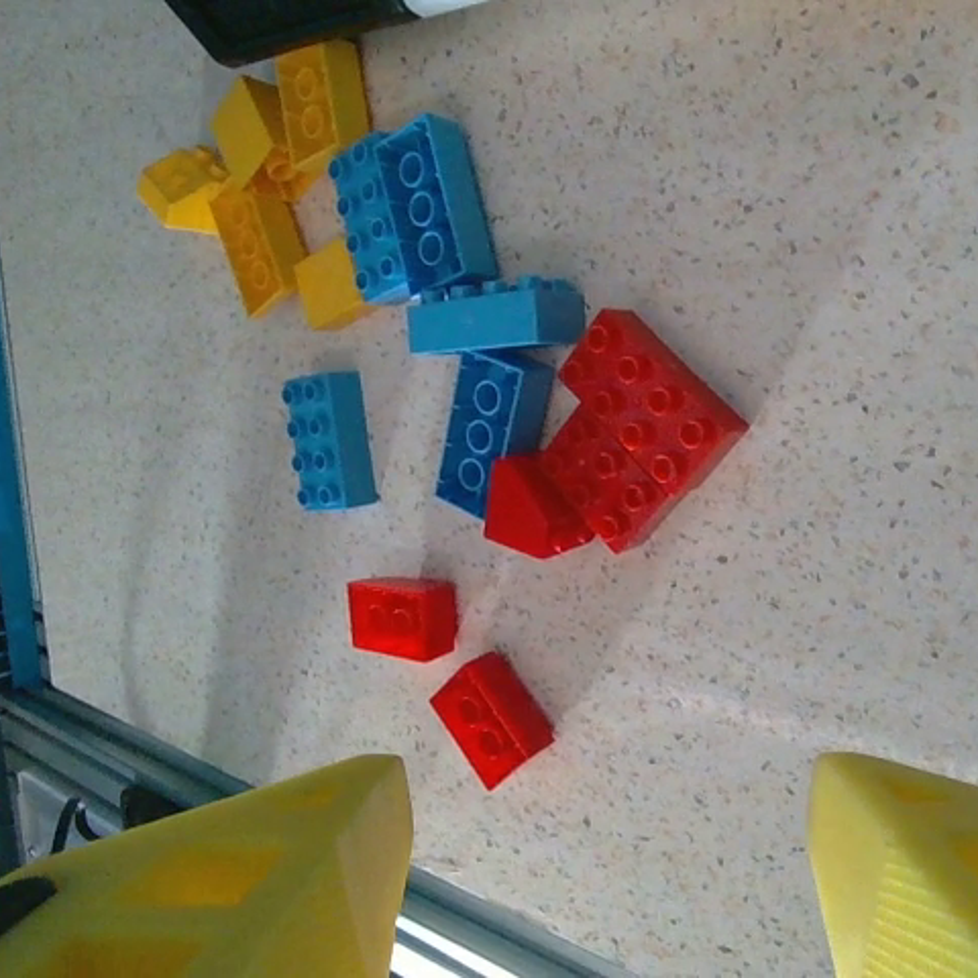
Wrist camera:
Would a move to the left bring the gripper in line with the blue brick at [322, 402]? Yes.
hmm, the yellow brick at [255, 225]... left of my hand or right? left
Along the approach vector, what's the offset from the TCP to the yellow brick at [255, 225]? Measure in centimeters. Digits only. 32.2
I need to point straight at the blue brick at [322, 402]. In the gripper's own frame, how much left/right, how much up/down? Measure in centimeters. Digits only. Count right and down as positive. [-12.8, 5.1]
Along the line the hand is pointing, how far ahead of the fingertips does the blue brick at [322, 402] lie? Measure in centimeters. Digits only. 27.9
